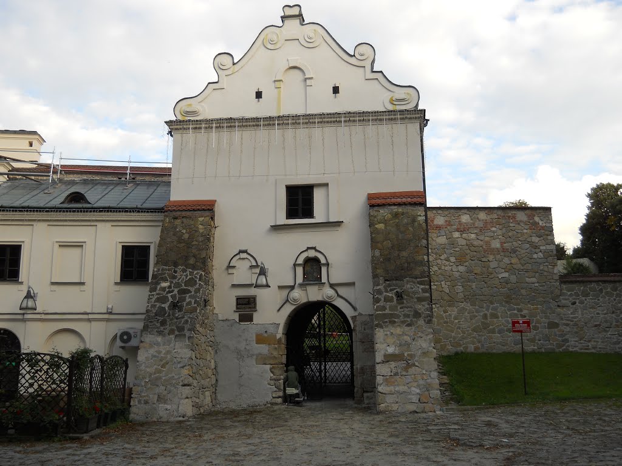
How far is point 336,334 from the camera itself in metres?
23.8

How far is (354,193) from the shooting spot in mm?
15758

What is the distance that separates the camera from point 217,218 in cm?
1603

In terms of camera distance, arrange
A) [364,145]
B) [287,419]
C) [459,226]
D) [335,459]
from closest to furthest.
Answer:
1. [335,459]
2. [287,419]
3. [364,145]
4. [459,226]

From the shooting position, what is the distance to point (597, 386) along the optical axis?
14984 millimetres

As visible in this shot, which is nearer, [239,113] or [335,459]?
[335,459]

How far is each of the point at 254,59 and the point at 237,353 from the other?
8.42 m

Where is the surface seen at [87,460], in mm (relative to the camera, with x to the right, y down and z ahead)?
(-3351, 3414, 8727)

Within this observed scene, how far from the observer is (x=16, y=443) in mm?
10273

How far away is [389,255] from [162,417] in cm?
647

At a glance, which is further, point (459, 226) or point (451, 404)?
point (459, 226)

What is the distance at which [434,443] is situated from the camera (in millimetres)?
9289

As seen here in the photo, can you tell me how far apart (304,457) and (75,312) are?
1017 centimetres

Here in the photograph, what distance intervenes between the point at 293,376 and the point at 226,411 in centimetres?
194

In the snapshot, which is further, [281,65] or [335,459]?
[281,65]

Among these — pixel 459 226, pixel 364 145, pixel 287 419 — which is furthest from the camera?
pixel 459 226

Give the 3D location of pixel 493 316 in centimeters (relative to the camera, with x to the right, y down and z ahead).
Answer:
(586, 268, 1870)

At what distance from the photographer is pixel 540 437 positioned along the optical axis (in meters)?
9.48

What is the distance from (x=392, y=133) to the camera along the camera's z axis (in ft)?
52.4

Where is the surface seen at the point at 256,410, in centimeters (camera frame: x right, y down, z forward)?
(-134, 437, 1434)

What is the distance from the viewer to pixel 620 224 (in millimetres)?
28516

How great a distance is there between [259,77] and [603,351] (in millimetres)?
13495

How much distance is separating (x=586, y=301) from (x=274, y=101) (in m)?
11.7
